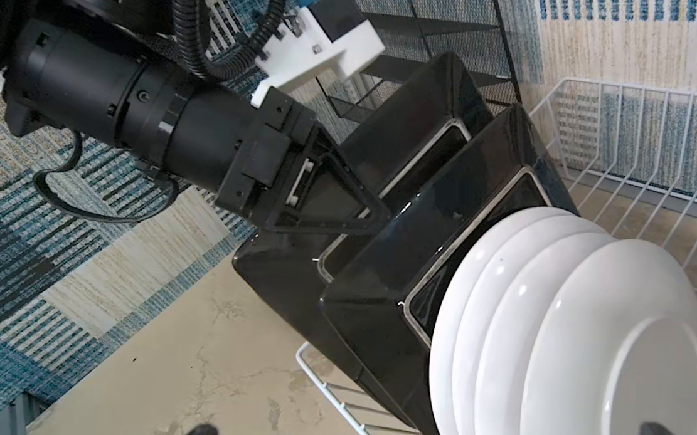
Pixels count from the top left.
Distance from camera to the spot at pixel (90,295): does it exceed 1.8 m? Nope.
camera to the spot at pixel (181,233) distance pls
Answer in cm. About 80.2 cm.
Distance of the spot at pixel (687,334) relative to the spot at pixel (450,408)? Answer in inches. About 6.5 in.
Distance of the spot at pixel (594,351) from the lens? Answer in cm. About 21.7 cm.
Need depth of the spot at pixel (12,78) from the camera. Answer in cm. About 22.7 cm.
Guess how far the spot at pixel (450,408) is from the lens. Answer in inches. About 10.4 in.
